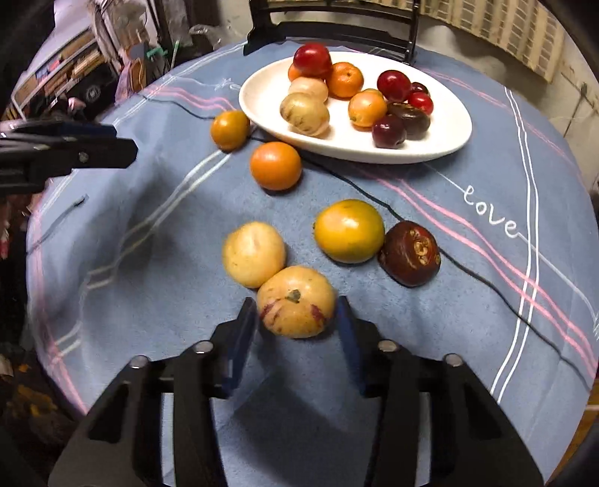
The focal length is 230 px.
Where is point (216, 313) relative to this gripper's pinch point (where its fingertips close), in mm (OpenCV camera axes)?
(-52, 8, 7)

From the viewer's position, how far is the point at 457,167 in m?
0.171

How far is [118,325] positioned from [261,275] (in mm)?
129

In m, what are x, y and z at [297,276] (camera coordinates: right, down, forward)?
(0.000, 0.016, 0.118)

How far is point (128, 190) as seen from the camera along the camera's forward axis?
19.7 centimetres

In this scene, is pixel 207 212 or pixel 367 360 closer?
pixel 367 360

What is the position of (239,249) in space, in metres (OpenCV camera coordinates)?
(-0.031, 0.003, 0.124)

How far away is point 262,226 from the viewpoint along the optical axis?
128 mm

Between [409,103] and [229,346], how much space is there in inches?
10.50

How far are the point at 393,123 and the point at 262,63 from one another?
0.302 meters

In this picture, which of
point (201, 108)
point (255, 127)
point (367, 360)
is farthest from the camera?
point (201, 108)

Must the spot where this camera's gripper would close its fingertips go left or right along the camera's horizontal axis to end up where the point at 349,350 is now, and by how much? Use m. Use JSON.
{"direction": "right", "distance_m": 0.021}

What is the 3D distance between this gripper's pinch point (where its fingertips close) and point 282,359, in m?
0.032

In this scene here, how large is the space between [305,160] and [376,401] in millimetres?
184

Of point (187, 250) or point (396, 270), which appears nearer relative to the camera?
point (396, 270)

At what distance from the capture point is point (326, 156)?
18.6cm

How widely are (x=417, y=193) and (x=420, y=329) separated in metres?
0.104

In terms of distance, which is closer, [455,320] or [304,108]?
[455,320]

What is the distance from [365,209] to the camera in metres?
0.124

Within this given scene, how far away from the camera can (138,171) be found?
0.210 metres

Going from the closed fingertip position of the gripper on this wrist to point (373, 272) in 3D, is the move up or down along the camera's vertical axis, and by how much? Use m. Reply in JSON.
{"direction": "up", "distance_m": 0.019}

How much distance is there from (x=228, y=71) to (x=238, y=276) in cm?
38.8

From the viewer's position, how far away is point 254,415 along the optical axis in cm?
10.4

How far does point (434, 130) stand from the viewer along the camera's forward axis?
0.188m

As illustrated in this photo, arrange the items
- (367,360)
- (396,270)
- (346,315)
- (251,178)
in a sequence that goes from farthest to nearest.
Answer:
(251,178) → (396,270) → (346,315) → (367,360)

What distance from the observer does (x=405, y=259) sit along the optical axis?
0.397ft

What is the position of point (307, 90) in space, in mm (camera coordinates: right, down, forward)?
(11, -157, 197)
